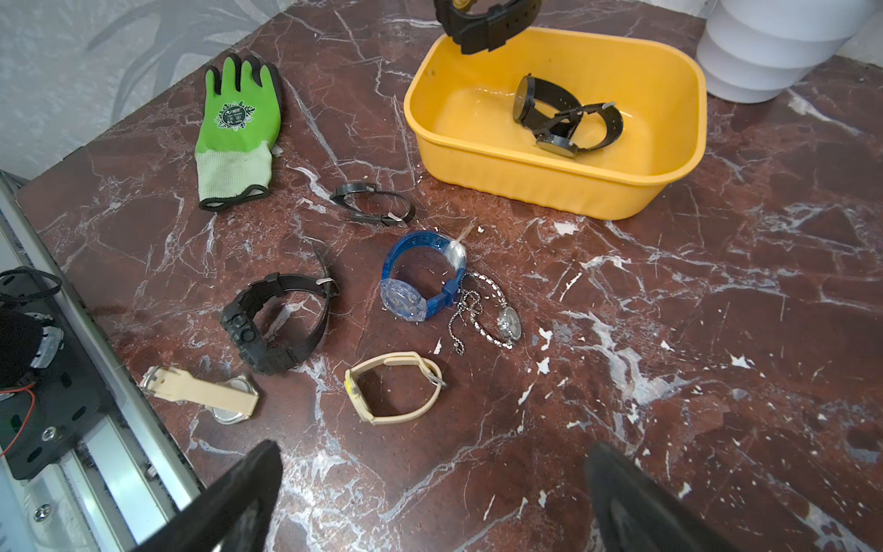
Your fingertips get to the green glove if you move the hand 23 centimetres to the left, 7 centimetres up and 34 centimetres forward.
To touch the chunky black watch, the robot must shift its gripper 3 centimetres to the right, 14 centimetres up and 20 centimetres forward.
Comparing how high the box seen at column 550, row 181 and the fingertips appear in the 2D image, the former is higher.
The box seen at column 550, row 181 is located 23 centimetres from the end effector's fingertips.
